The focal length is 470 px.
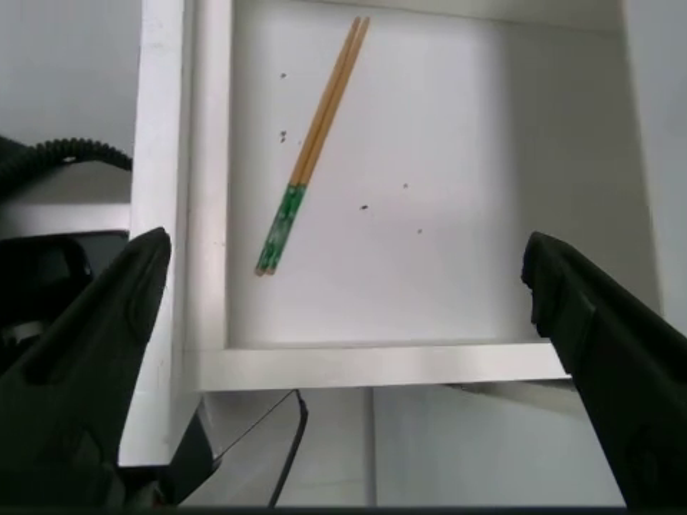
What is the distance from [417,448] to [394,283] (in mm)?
204

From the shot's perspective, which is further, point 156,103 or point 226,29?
point 226,29

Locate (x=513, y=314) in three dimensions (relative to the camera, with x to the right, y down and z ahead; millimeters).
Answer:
(132, 44, 374)

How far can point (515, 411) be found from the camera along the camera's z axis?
31.5cm

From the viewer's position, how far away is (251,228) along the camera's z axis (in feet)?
1.184

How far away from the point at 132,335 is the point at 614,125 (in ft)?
1.428

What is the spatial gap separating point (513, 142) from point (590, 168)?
6.9cm

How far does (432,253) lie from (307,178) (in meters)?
0.116

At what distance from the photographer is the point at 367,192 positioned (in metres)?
0.374

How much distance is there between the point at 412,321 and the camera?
364 millimetres

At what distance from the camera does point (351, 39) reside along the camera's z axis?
0.385 m

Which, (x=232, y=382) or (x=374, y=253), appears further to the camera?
(x=374, y=253)

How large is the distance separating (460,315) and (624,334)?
28.3 cm

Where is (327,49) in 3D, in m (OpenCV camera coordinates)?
(-0.014, -0.173, 0.386)

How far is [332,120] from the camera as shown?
38.0 cm

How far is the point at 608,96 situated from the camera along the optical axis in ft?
1.346

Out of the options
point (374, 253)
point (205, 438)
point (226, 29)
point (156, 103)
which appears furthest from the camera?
point (205, 438)

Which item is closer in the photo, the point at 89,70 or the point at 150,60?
the point at 150,60

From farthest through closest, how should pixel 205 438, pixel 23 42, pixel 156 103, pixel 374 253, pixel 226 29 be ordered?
pixel 23 42
pixel 205 438
pixel 374 253
pixel 226 29
pixel 156 103

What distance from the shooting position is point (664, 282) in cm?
21.3

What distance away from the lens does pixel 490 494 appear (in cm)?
34.3

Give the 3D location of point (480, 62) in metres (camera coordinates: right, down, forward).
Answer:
(0.114, -0.165, 0.399)

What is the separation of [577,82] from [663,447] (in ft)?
1.328
